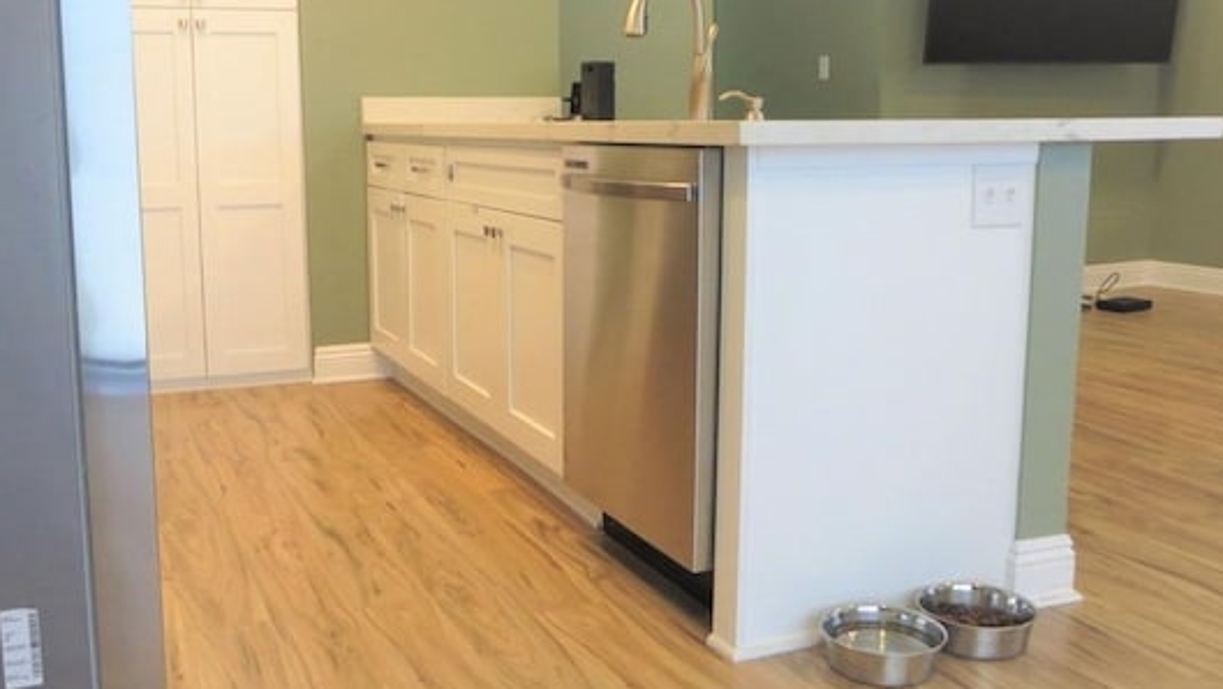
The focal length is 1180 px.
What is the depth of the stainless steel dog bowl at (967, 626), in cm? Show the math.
Endpoints: (913, 602), (1035, 620)
Actual size ≈ 22.5 cm
Size in the image = √((1035 - 913)² + (620 - 602)²) = 123 px
Depth = focal length · actual size / size in the image = 1180 · 22.5 / 123 = 215.9 cm
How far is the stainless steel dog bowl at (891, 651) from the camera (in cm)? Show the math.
Endpoints: (820, 630), (946, 645)
Actual size ≈ 22.2 cm
Size in the image = √((946 - 820)² + (645 - 630)²) = 127 px
Depth = focal length · actual size / size in the image = 1180 · 22.2 / 127 = 206.3 cm
